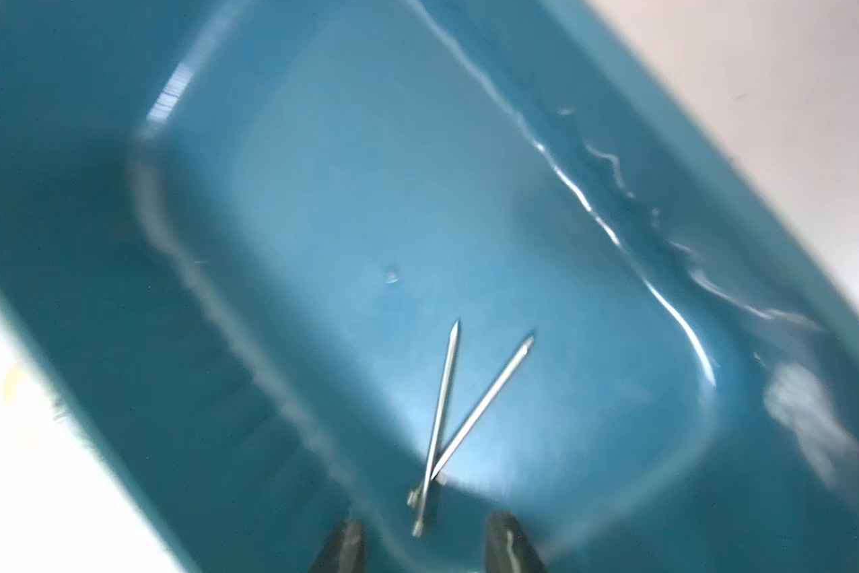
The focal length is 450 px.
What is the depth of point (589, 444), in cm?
15.7
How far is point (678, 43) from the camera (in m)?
0.138
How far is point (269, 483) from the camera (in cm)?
16.1
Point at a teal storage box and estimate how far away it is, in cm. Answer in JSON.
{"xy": [46, 203], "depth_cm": 15.5}
